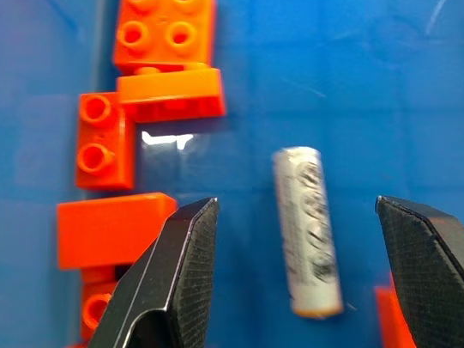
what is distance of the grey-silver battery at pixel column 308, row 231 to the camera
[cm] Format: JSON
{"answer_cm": 11}
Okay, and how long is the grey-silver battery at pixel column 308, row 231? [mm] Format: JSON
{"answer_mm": 54}
